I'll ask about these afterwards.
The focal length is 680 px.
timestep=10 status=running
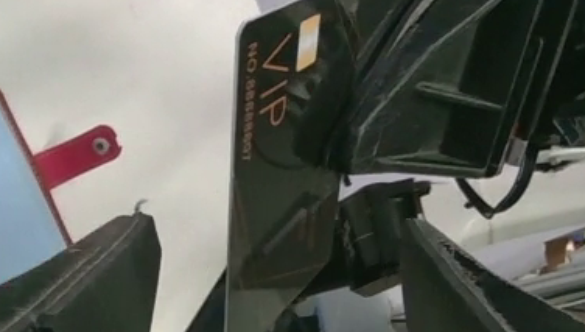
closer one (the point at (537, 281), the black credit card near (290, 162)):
the black credit card near (290, 162)
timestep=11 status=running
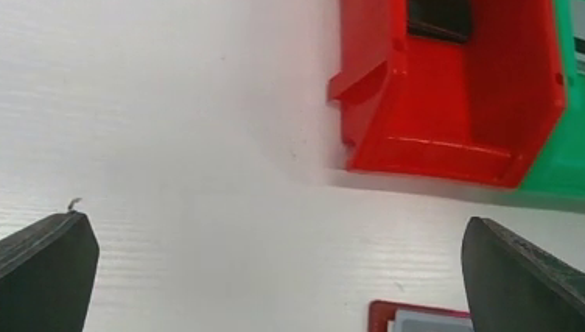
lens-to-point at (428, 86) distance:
45.0 cm
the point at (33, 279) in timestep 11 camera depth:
11.8 cm
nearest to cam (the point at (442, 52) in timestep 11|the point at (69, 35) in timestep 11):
the point at (69, 35) in timestep 11
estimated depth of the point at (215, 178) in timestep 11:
37.5 cm
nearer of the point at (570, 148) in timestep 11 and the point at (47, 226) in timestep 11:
the point at (47, 226) in timestep 11
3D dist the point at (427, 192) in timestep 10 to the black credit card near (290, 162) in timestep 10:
42.4 cm
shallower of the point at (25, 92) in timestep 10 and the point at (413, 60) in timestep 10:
the point at (413, 60) in timestep 10
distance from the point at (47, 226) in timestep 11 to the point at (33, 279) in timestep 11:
1.5 cm
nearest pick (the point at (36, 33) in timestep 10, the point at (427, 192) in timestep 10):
the point at (36, 33) in timestep 10
